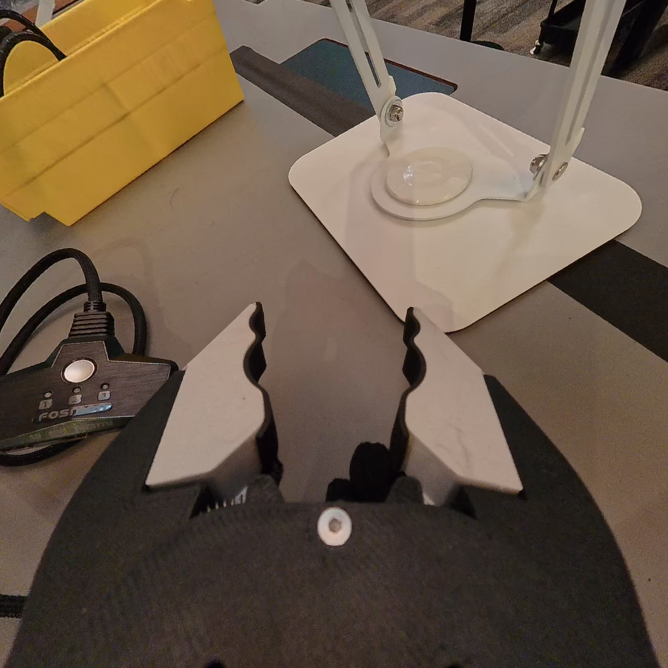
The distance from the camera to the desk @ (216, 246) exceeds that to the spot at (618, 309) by 10 centimetres.
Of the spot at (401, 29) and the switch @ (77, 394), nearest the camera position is the switch @ (77, 394).
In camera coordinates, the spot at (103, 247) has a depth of 29 centimetres.
